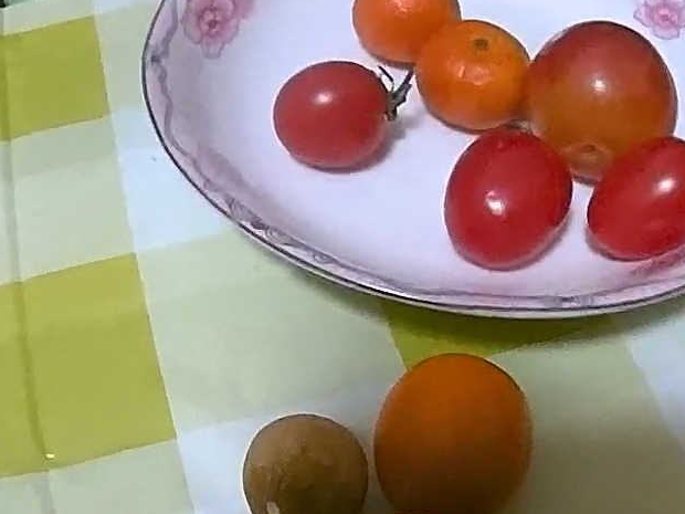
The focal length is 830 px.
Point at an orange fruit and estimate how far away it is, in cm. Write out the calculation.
Position in the image: (451, 429)
Edge pixels: (378, 418), (530, 459)
Apparent span = sqrt((530 - 378)^2 + (459 - 418)^2) = 157 px
Physical span ≈ 3.2 cm
Depth = focal length * physical span / apparent span = 830 * 3.2 / 157 = 16.9 cm
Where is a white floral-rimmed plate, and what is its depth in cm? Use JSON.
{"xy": [260, 6], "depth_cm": 23.5}
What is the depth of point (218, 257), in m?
0.207
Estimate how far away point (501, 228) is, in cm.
18.6
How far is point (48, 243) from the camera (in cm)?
20.7
